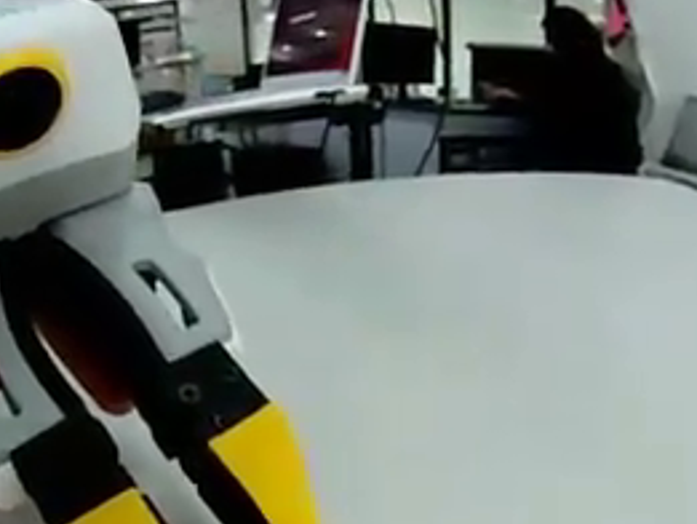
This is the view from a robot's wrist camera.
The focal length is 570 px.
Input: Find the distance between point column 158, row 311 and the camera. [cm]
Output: I'd estimate 14.2 cm.
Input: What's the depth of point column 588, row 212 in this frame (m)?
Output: The camera is 0.620 m from point column 588, row 212.
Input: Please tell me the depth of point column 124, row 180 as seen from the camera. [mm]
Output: Somewhere near 154 mm.
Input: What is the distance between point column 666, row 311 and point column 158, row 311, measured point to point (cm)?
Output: Straight line: 34.4 cm.
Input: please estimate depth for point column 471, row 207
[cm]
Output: 58.8 cm from the camera.
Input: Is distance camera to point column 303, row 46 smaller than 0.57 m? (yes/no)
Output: no
